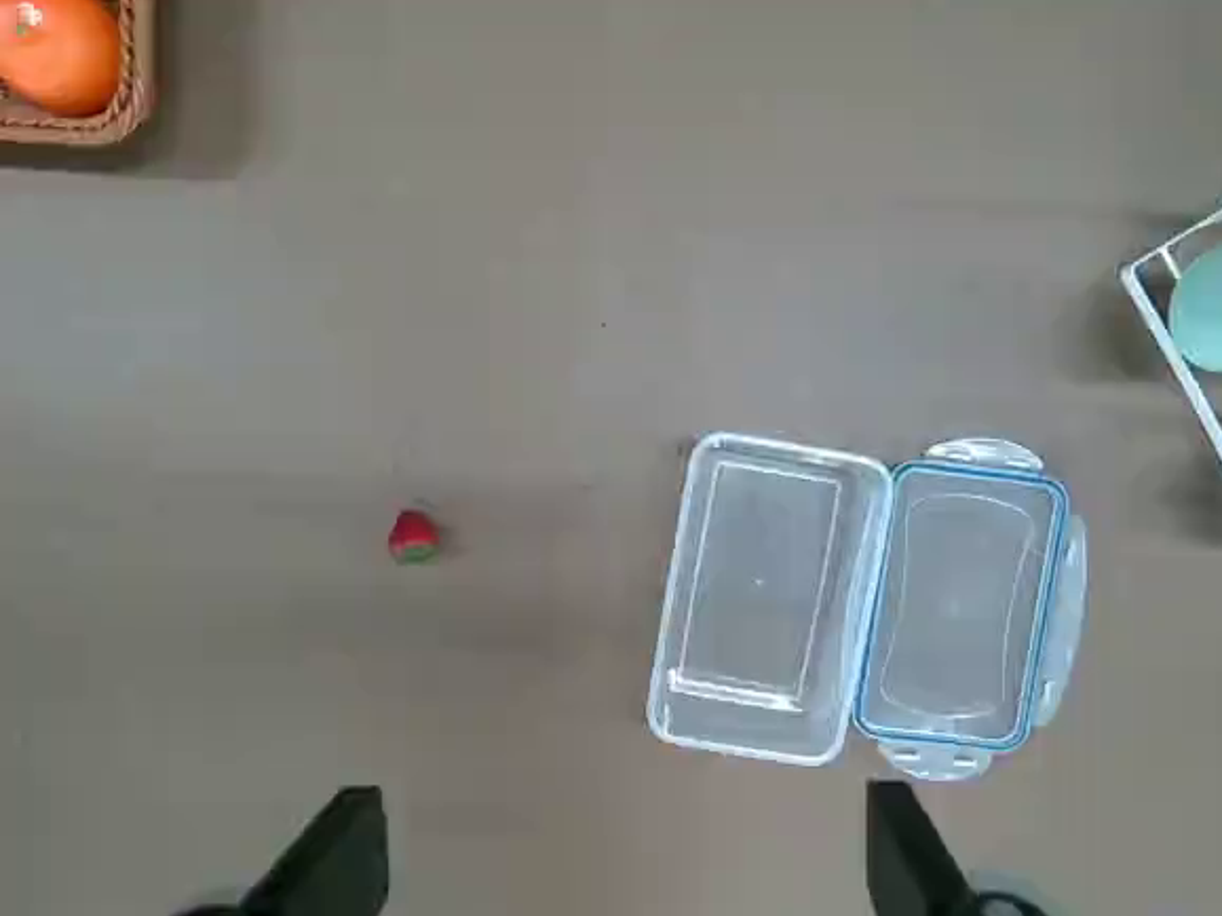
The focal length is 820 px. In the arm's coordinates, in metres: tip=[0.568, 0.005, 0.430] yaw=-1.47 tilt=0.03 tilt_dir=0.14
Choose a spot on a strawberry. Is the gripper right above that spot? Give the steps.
Strawberry: pixel (416, 537)
Spot straight below the gripper: (669, 528)
Offset right in the picture ≈ -0.173 m
Offset up in the picture ≈ -0.002 m
Picture right, in the arm's axes = (cos(yaw), sin(yaw)) = (cos(-1.47), sin(-1.47)) = (0.101, -0.995)
Picture up, in the arm's axes = (-sin(yaw), cos(yaw)) = (0.995, 0.101)
Move = offset right · picture right + offset up · picture up = -0.173 · (0.101, -0.995) + (-0.002) · (0.995, 0.101) = (-0.019, 0.172) m
New position = tip + move = (0.568, 0.005) + (-0.019, 0.172) = (0.549, 0.177) m
Distance to move = √((-0.019)² + 0.172²) = 0.173 m
Lined up (within 0.02 m)? 0.173 ≥ 0.02, so no
